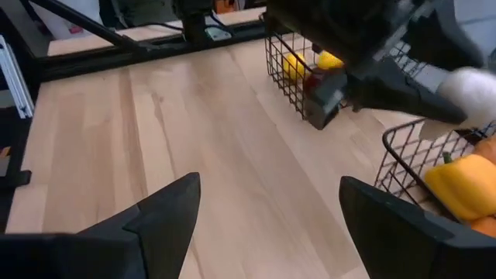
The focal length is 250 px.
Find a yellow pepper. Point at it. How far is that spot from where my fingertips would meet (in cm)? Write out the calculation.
Where the fingertips would meet: pixel (274, 183), depth ≈ 10.9 cm
Yellow pepper: pixel (460, 180), depth ≈ 31.5 cm
Ahead = object depth − fingertip depth = 31.5 − 10.9 = 20.6 cm
Right of the fingertips ≈ 25.6 cm
Down from the fingertips ≈ 3.3 cm
Total distance = √(ahead² + right² + down²) = √(20.6² + 25.6² + 3.3²) = 33.0 cm
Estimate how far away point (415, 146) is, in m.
0.43
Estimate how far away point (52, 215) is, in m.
0.34
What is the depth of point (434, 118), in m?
0.20
